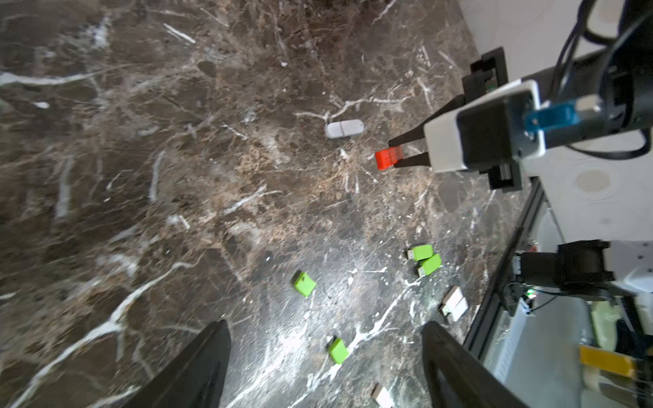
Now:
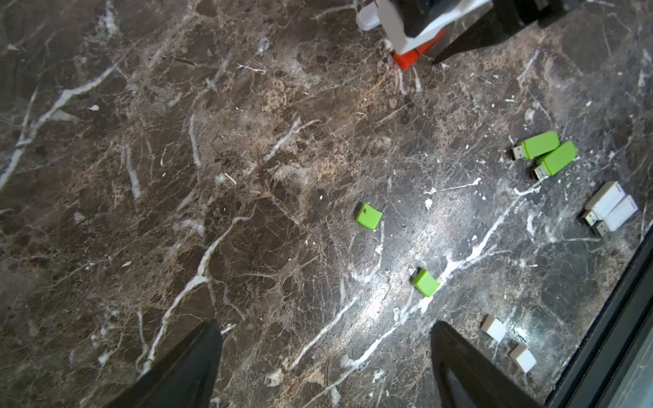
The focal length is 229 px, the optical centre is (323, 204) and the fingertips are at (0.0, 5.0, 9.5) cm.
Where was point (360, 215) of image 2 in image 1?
[298, 282]
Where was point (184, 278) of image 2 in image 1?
[89, 324]
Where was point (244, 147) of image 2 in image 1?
[207, 196]
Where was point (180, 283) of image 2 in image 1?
[81, 330]
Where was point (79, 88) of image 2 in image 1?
[29, 78]
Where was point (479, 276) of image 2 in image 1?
[376, 348]
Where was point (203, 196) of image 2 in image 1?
[148, 233]
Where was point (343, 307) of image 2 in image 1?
[264, 371]
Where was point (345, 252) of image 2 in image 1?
[277, 314]
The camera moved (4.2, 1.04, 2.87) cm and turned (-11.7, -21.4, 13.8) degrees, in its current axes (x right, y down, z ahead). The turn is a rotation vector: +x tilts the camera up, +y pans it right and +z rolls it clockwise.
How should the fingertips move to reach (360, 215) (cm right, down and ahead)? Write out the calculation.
In image 1: (298, 282)
Lens distortion: small
With the camera's turn undone = (298, 282) rotated by (11.7, 21.4, -13.8) degrees = (398, 228)
Disparity in x = 398 - 360 = 38 px
Pixels from centre = 398 - 323 = 75 px
Depth = (focal length * move right - pixels from centre * move ahead) / disparity = (229 * 4.2 - 75 * 2.87) / 38 = (961.8 - 215.25) / 38 = 746.55 / 38 = 19.6 cm
Right of the camera = (x - centre x) * depth / focal length = (360 - 323) * 19.6 / 229 = 3.2 cm
Down from the camera = (y - centre y) * depth / focal length = (215 - 204) * 19.6 / 229 = 0.9 cm
Offset = (right, down, depth) - fingertips = (3.2, 0.9, 19.6) - (0.0, 5.0, 9.5) = (3.2, -4.1, 10.1) cm
Is that point where the fingertips would close? no
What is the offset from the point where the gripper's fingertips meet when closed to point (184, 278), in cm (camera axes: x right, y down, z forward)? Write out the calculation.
In image 1: (89, 324)
Lens distortion: small
With the camera's turn undone = (89, 324) rotated by (11.7, 21.4, -13.8) degrees = (249, 280)
Disparity in x = 249 - 184 = 65 px
Pixels from centre = 249 - 323 = -74 px
Depth = (focal length * move right - pixels from centre * move ahead) / disparity = (229 * 4.2 - (-74) * 2.87) / 65 = (961.8 - (-212.38)) / 65 = 1174.18 / 65 = 18.1 cm
Right of the camera: about -11.0 cm
Down from the camera: about 5.5 cm
Offset = (right, down, depth) - fingertips = (-11.0, 5.5, 18.1) - (0.0, 5.0, 9.5) = (-11.0, 0.5, 8.6) cm
Is that point where the fingertips would close? no
